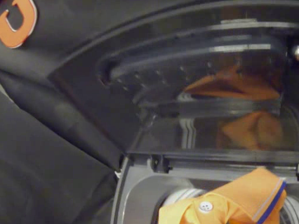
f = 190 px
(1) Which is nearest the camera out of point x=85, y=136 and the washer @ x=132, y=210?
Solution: washer @ x=132, y=210
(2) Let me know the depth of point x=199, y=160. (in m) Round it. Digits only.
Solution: 0.26
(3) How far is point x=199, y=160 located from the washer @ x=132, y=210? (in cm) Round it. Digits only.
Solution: 14
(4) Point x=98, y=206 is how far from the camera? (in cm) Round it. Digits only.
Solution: 111
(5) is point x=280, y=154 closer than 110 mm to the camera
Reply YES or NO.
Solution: NO
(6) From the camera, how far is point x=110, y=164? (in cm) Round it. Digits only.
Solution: 113
